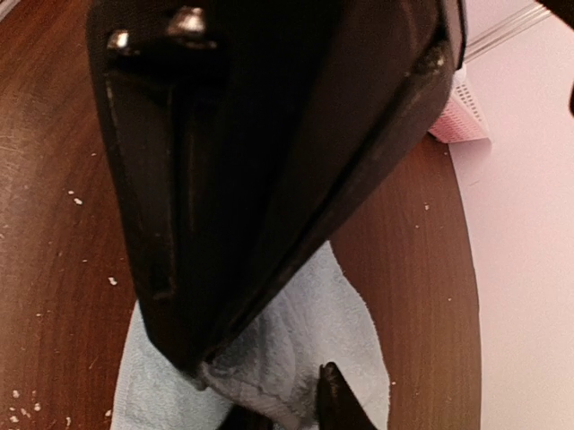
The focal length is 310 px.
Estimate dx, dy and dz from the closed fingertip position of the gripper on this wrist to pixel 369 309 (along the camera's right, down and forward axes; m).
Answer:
(0.072, 0.036, 0.178)

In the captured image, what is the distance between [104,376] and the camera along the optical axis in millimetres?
126

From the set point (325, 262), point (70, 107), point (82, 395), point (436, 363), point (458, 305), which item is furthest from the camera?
point (458, 305)

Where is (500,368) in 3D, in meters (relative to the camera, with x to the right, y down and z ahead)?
(0.354, 0.264, 0.384)

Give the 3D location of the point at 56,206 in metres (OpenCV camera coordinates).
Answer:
(-0.134, -0.004, 0.137)

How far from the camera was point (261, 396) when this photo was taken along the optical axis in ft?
0.236

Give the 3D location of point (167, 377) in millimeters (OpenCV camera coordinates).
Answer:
(-70, 93, 145)

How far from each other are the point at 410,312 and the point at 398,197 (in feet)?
0.464

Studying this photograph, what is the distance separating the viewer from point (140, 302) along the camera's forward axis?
0.058m

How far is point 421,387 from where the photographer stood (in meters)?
0.288

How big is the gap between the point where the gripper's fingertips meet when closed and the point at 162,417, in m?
0.103

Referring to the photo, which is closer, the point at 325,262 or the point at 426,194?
the point at 325,262

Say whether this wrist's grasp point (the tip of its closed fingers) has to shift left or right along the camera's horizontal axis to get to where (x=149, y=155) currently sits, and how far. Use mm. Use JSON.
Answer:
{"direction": "left", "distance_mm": 26}

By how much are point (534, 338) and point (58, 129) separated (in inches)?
25.02

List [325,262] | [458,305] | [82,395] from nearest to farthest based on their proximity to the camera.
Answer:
[82,395] < [325,262] < [458,305]

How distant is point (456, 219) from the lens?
1.581 ft

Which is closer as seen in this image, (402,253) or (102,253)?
(102,253)

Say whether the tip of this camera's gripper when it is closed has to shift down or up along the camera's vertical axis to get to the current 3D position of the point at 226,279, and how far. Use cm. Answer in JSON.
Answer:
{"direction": "up", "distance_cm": 4.5}

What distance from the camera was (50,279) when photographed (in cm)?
12.5

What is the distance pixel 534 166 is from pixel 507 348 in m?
0.325

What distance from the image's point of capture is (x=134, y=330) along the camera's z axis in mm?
146

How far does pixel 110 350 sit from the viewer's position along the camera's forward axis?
0.439 feet

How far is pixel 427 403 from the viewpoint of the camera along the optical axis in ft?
0.941

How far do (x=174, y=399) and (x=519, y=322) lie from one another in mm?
516

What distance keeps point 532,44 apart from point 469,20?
0.503 ft

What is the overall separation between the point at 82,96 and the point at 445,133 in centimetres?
54.4

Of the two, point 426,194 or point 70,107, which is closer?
point 70,107
